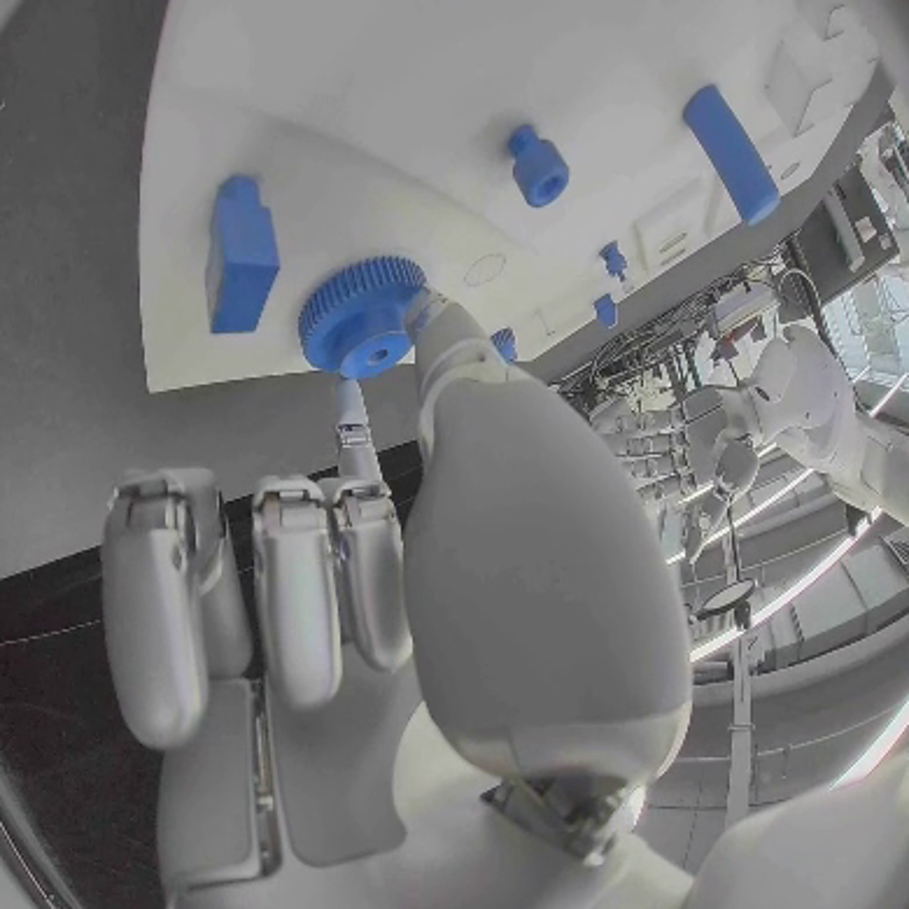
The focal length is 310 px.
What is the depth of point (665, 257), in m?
0.201
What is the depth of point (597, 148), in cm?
7.9
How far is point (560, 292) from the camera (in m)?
0.217
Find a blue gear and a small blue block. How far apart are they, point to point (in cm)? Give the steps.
Blue gear: at (364, 315), depth ≈ 11.6 cm
Small blue block: at (241, 250), depth ≈ 5.4 cm
Offset across the image ≈ 1.6 cm
Depth offset = 11.6 − 5.4 = 6.2 cm
Straight-line distance = √(offset across the image² + depth offset²) = √(1.6² + 6.2²) = 6.4 cm
